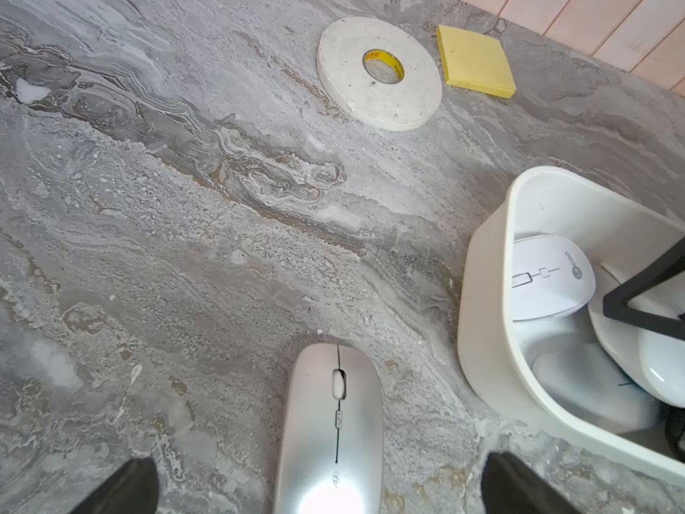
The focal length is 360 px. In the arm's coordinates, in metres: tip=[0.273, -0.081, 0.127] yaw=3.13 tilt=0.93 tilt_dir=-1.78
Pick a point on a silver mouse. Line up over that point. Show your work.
Silver mouse: pixel (331, 451)
Going straight down, the gripper lands at: (267, 454)
Gap right in the picture ≈ 0.029 m
Gap up in the picture ≈ 0.002 m
Picture right, in the arm's axes = (cos(yaw), sin(yaw)) = (cos(3.13), sin(3.13)) = (-1.000, 0.012)
Picture up, in the arm's axes = (-sin(yaw), cos(yaw)) = (-0.012, -1.000)
Move = gap right × picture right + gap up × picture up = 0.029 × (-1.000, 0.012) + 0.002 × (-0.012, -1.000) = (-0.029, -0.002) m
Target = tip + move = (0.273, -0.081) + (-0.029, -0.002) = (0.244, -0.083) m
Length of the move = √((-0.029)² + (-0.002)²) = 0.029 m
Already lined up (within 0.02 m)? 0.029 ≥ 0.02, so no
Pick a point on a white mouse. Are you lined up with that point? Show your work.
White mouse: pixel (551, 271)
Going straight down, the gripper lands at: (267, 454)
Gap right in the picture ≈ 0.193 m
Gap up in the picture ≈ 0.110 m
Picture right, in the arm's axes = (cos(yaw), sin(yaw)) = (cos(3.13), sin(3.13)) = (-1.000, 0.012)
Picture up, in the arm's axes = (-sin(yaw), cos(yaw)) = (-0.012, -1.000)
Move = gap right × picture right + gap up × picture up = 0.193 × (-1.000, 0.012) + 0.110 × (-0.012, -1.000) = (-0.194, -0.108) m
Target = tip + move = (0.273, -0.081) + (-0.194, -0.108) = (0.079, -0.189) m
Length of the move = √((-0.194)² + (-0.108)²) = 0.222 m
Lined up (within 0.02 m)? 0.222 ≥ 0.02, so no
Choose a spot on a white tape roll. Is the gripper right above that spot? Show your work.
White tape roll: pixel (398, 106)
Going straight down, the gripper lands at: (267, 454)
Gap right in the picture ≈ 0.098 m
Gap up in the picture ≈ 0.257 m
Picture right, in the arm's axes = (cos(yaw), sin(yaw)) = (cos(3.13), sin(3.13)) = (-1.000, 0.012)
Picture up, in the arm's axes = (-sin(yaw), cos(yaw)) = (-0.012, -1.000)
Move = gap right × picture right + gap up × picture up = 0.098 × (-1.000, 0.012) + 0.257 × (-0.012, -1.000) = (-0.101, -0.256) m
Target = tip + move = (0.273, -0.081) + (-0.101, -0.256) = (0.172, -0.337) m
Length of the move = √((-0.101)² + (-0.256)²) = 0.275 m
Lined up (within 0.02 m)? 0.275 ≥ 0.02, so no
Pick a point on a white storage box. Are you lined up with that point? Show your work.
White storage box: pixel (555, 202)
Going straight down, the gripper lands at: (267, 454)
Gap right in the picture ≈ 0.191 m
Gap up in the picture ≈ 0.153 m
Picture right, in the arm's axes = (cos(yaw), sin(yaw)) = (cos(3.13), sin(3.13)) = (-1.000, 0.012)
Picture up, in the arm's axes = (-sin(yaw), cos(yaw)) = (-0.012, -1.000)
Move = gap right × picture right + gap up × picture up = 0.191 × (-1.000, 0.012) + 0.153 × (-0.012, -1.000) = (-0.193, -0.151) m
Target = tip + move = (0.273, -0.081) + (-0.193, -0.151) = (0.080, -0.232) m
Length of the move = √((-0.193)² + (-0.151)²) = 0.245 m
Lined up (within 0.02 m)? 0.245 ≥ 0.02, so no
